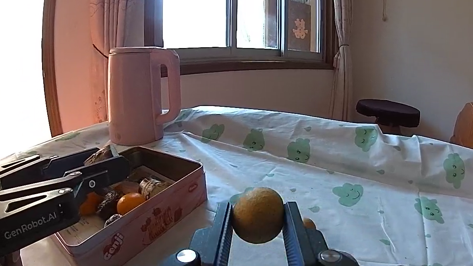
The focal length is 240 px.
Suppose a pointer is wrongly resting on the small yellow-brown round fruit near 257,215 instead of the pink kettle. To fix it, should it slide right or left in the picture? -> Left
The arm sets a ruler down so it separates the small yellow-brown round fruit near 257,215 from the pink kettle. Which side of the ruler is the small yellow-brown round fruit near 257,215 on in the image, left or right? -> Right
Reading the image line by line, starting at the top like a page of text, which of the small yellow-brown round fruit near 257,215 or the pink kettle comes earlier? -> The pink kettle
